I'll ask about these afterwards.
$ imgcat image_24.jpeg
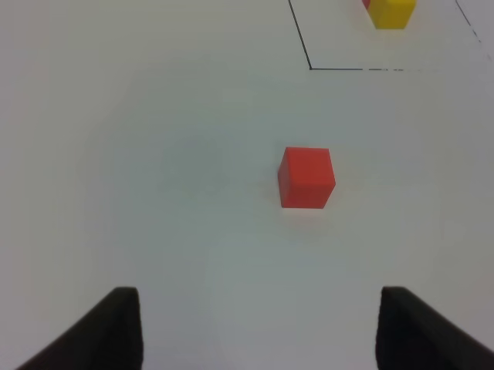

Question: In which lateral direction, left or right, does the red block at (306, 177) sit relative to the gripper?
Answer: Looks like right.

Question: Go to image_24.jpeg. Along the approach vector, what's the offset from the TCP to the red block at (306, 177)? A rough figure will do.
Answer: Approx. 10 inches.

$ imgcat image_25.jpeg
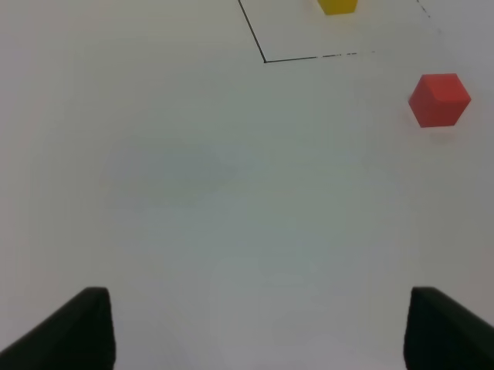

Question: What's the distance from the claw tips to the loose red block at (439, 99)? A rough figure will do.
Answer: 15 inches away.

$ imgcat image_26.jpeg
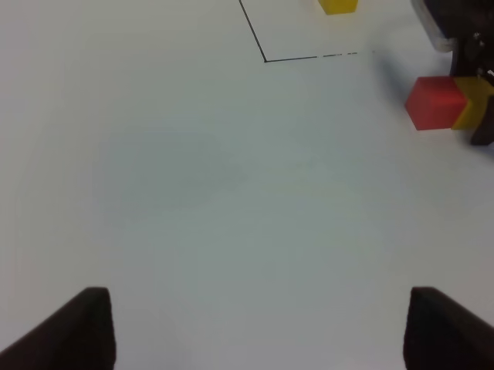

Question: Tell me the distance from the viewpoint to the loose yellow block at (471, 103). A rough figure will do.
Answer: About 18 inches.

